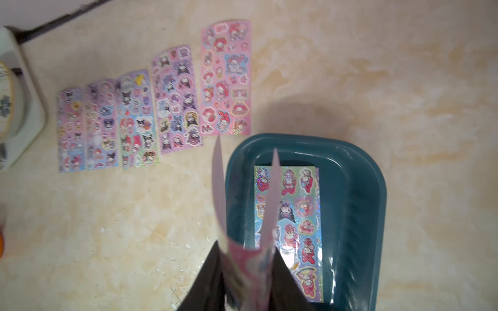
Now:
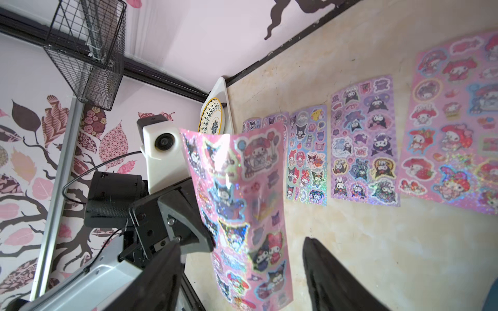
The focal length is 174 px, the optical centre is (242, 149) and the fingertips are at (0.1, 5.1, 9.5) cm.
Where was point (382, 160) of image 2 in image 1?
[190, 113]
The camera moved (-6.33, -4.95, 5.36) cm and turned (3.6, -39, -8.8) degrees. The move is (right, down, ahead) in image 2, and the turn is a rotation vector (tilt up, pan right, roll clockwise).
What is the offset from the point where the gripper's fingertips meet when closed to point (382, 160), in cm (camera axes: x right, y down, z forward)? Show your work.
In image 1: (190, 113)
Lens distortion: small
Without the rotation = (190, 113) rotated by (-3.6, 39, 8.8) degrees = (319, 125)
Parallax in x = 319 - 382 = -63 px
Pixels from centre = 319 - 242 = 77 px
Depth = (focal length · move right - pixels from centre · move ahead) / parallax = (174 · (-6.33) - 77 · 5.36) / (-63) = (-1101.42 - 412.72) / (-63) = -1514.14 / (-63) = 24.0 cm
Right of the camera ≈ 19.2 cm
Down from the camera ≈ 1.4 cm
From the fingertips = (right, down, depth) - fingertips = (19.2, 1.4, 24.0) - (0.1, 5.1, 9.5) = (19.1, -3.7, 14.5) cm
If I closed now, would that point be between the fingertips? no
